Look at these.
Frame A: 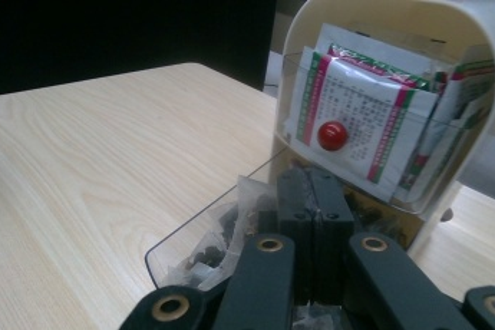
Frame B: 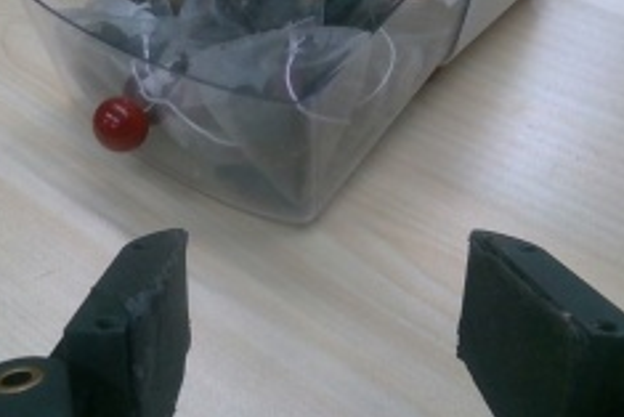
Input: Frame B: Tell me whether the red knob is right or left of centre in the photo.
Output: left
